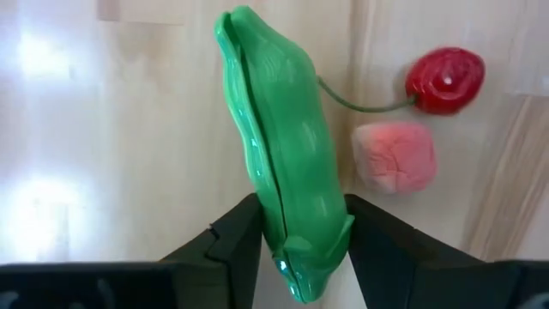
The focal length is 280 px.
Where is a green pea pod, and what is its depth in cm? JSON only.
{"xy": [279, 163], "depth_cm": 9.6}
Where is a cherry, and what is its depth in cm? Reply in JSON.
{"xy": [445, 79], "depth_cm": 10.3}
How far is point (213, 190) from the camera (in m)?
0.154
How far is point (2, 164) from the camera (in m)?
0.177
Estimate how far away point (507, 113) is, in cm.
12.8
